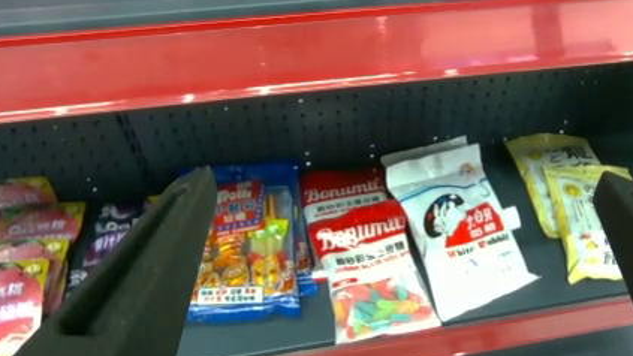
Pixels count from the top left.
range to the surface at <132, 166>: 28 in
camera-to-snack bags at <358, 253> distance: 24 in
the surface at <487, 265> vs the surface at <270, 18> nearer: the surface at <270, 18>
